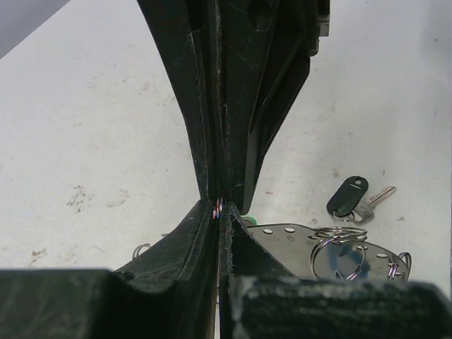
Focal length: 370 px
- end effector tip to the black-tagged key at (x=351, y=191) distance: 8.3 in.
